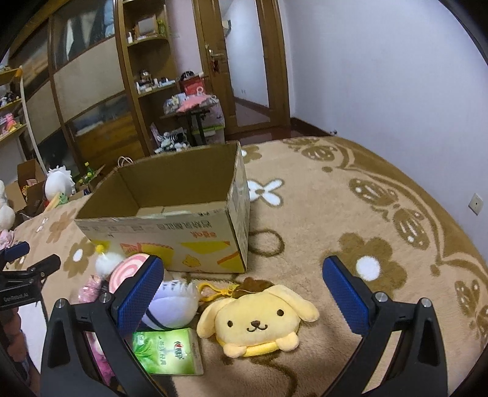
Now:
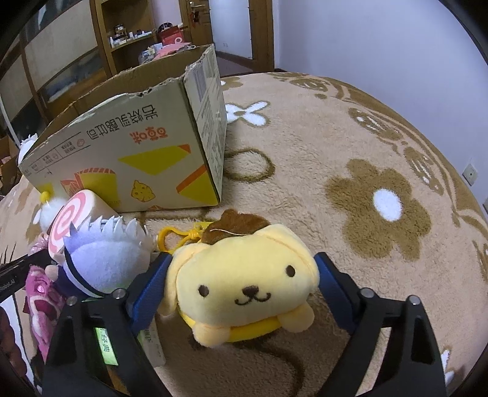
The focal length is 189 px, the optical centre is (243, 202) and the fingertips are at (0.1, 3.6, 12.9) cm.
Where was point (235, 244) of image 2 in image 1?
[249, 298]
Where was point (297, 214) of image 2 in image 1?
[297, 279]
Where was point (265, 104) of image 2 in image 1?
[280, 183]
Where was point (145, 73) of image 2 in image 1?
[185, 159]
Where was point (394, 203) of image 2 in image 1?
[374, 267]
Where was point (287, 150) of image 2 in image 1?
[295, 229]
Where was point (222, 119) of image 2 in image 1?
[247, 202]
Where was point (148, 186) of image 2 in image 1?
[196, 259]
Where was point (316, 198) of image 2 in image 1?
[313, 267]
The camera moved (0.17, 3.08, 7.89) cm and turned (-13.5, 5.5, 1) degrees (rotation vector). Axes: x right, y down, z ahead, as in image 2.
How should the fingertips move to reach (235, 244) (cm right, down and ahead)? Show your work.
In image 1: (249, 298)
Lens distortion: small
Without the rotation = (249, 298) rotated by (13.5, -5.5, -1) degrees = (232, 247)
Disparity in x = 232 − 235 = -3 px, too small to triangulate
Estimated depth ≈ 8.9 cm
Right of the camera = (x − centre x) × depth / focal length = (235 − 243) × 8.9 / 189 = -0.4 cm
Down from the camera = (y − centre y) × depth / focal length = (244 − 202) × 8.9 / 189 = 2.0 cm
Offset = (right, down, depth) − fingertips = (-0.4, 2.0, 8.9) − (0.1, 3.6, 12.9) = (-0.5, -1.6, -4.0) cm
Between the fingers? no
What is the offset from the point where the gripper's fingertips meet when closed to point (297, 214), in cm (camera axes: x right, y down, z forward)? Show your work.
In image 1: (297, 279)
Lens distortion: too large to triangulate
Estimated depth ≈ 15.0 cm
Right of the camera = (x − centre x) × depth / focal length = (297 − 243) × 15.0 / 189 = 4.3 cm
Down from the camera = (y − centre y) × depth / focal length = (214 − 202) × 15.0 / 189 = 1.0 cm
Offset = (right, down, depth) − fingertips = (4.3, 1.0, 15.0) − (0.1, 3.6, 12.9) = (4.2, -2.6, 2.1) cm
Between the fingers? no
